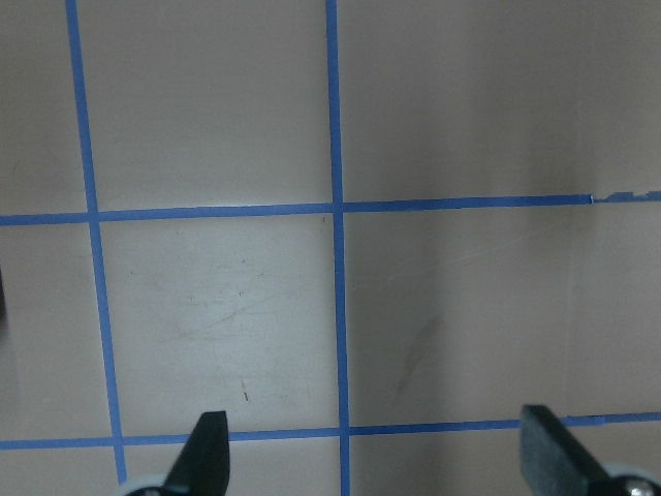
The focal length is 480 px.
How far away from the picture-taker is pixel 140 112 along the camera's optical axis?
0.451 metres

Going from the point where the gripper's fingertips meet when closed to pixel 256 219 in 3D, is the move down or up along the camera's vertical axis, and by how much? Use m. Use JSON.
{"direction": "up", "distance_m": 0.085}

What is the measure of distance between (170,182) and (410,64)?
25.5cm

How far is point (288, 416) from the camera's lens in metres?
0.503

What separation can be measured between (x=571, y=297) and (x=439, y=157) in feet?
0.654

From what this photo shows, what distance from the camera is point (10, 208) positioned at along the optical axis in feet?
1.514

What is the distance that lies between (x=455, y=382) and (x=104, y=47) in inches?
18.73

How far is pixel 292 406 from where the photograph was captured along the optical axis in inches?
19.73

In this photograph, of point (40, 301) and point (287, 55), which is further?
point (40, 301)

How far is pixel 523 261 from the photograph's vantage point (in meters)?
0.483

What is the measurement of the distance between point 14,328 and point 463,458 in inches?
19.11

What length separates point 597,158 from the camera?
46.8cm

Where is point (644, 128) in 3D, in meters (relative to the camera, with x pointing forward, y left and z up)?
(0.465, -0.303, 0.116)

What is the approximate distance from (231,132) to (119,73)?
0.380ft

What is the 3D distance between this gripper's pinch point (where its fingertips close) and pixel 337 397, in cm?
35.5

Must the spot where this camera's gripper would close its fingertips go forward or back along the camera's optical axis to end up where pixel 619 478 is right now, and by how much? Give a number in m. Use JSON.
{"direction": "back", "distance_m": 0.055}

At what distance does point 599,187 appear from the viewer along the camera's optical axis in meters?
0.473

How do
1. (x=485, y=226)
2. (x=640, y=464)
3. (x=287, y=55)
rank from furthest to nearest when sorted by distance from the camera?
(x=640, y=464), (x=485, y=226), (x=287, y=55)

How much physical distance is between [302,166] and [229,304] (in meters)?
0.156

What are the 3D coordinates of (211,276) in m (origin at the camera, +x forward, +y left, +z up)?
(0.477, 0.124, -0.029)

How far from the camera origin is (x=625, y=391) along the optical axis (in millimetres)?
508

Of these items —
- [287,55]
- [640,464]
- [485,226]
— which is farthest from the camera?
[640,464]

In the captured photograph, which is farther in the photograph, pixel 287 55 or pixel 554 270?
pixel 554 270

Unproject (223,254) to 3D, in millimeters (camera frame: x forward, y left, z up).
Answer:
(474, 111, -8)

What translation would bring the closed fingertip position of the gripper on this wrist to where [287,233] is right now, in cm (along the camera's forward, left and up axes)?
(31.2, 5.9, 7.2)

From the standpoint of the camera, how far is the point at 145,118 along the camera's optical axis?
0.452m
